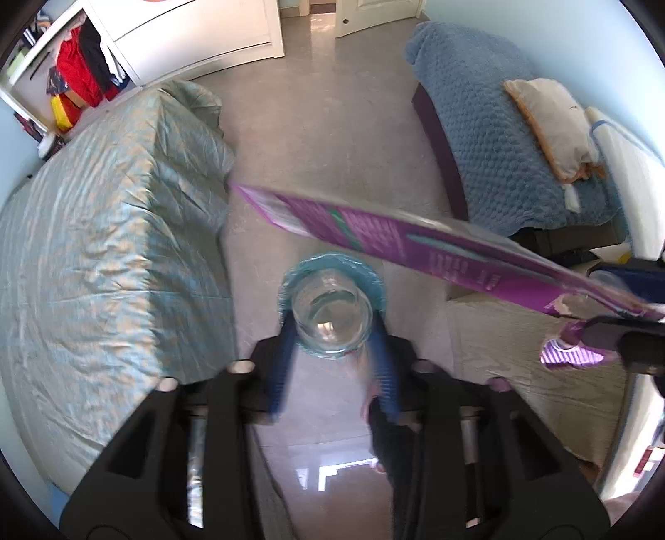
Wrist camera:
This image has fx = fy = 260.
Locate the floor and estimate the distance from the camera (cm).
(332, 158), 84 cm
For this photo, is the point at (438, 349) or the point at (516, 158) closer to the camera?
The point at (516, 158).
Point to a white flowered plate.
There isn't a white flowered plate in this view.
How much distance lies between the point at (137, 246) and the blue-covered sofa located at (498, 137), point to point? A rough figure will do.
78 cm.
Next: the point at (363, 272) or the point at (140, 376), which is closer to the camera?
The point at (140, 376).
